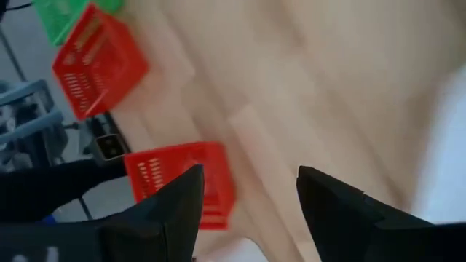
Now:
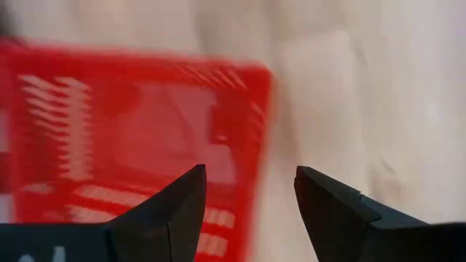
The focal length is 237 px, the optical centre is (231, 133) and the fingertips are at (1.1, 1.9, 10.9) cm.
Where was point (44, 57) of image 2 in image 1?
[142, 155]
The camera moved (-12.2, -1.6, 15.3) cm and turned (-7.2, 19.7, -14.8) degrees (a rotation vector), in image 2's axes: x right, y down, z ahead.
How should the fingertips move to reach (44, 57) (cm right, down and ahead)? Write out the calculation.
Same point in image 1: (142, 155)
Lens distortion: small, but the point shifts too little to triangulate reliably
Depth by eye ≈ 15.9 cm
Right of the camera ≈ -12.7 cm
Down from the camera ≈ -5.2 cm
Offset = (right, down, depth) - fingertips = (-12.7, -5.2, 15.9) - (1.1, 1.9, 10.9) = (-13.8, -7.1, 5.0) cm
Between the fingers? no
